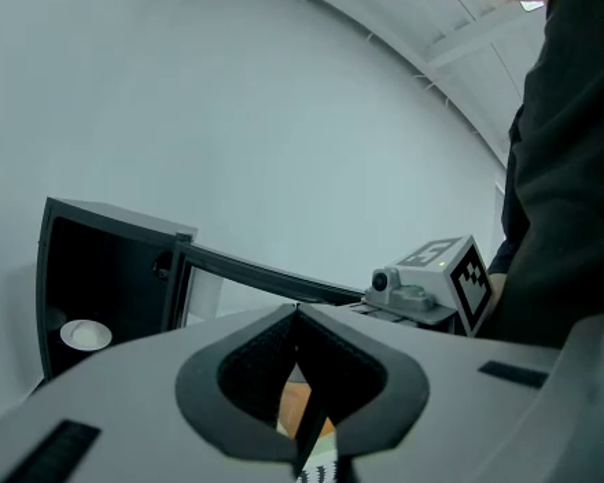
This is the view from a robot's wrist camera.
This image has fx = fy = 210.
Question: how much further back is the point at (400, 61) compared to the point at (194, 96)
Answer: 0.49 m

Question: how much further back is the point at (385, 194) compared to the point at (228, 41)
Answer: 0.54 m

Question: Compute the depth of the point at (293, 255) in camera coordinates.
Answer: 1.09 m

